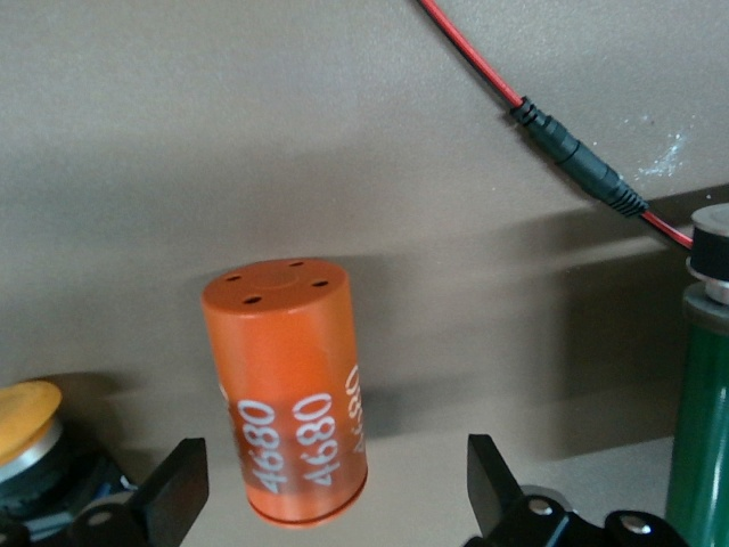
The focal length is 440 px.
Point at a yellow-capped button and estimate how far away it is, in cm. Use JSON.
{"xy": [24, 417], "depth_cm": 14.5}
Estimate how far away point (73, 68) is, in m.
0.129
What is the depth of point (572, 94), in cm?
14.5
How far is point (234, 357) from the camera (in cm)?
12.5
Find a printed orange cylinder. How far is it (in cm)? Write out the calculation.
Position in the image: (291, 393)
Edge pixels: (226, 401), (359, 385)
Size in the image = sqrt((359 - 226)**2 + (401 - 385)**2) = 134 px
Physical size ~ 4.2 cm
Distance from the camera = focal length * physical size / size in the image = 440 * 4.2 / 134 = 13.8 cm
